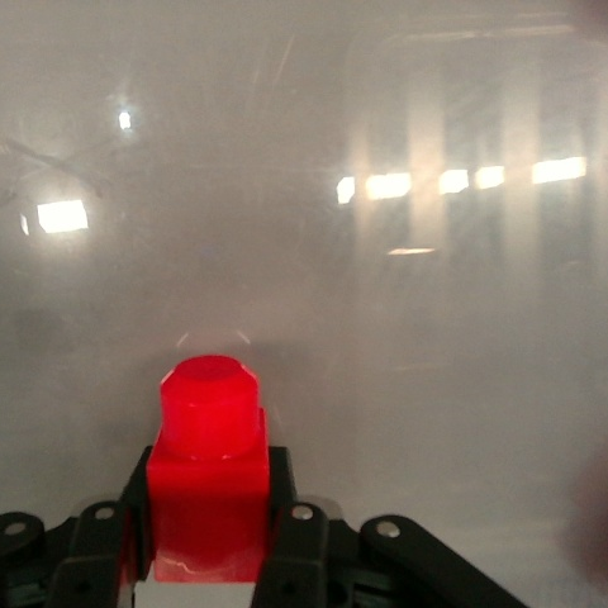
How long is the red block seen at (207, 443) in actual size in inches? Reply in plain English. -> Looks like 2.4 in.
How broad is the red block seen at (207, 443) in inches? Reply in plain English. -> Looks like 1.2 in.
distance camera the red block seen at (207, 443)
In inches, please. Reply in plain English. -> About 5.0 in from the camera.
